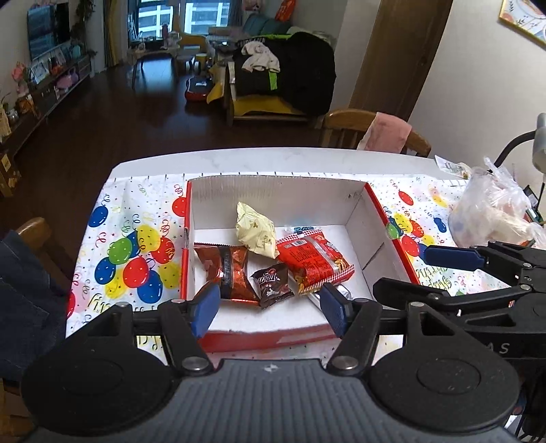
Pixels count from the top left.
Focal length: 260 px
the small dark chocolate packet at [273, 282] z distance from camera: 13 in
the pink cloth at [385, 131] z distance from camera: 33 in
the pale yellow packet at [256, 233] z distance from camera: 14 in
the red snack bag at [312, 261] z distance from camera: 14 in
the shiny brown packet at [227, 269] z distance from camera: 13 in
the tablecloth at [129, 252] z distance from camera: 14 in
